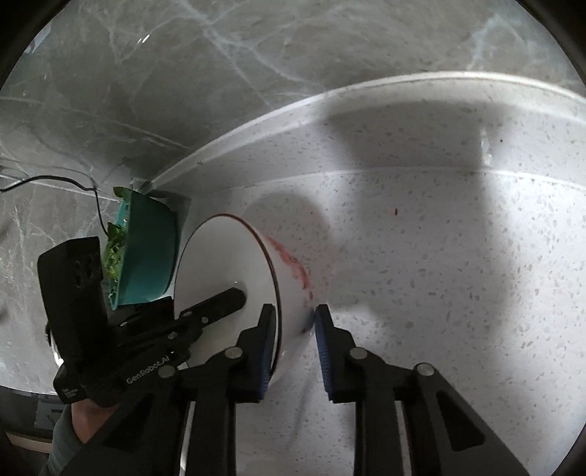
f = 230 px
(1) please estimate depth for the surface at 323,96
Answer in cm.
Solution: 10.9
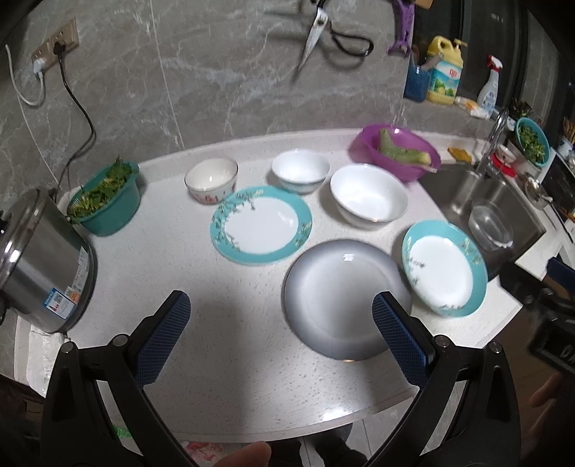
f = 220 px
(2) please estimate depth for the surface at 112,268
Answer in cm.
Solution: 36.4
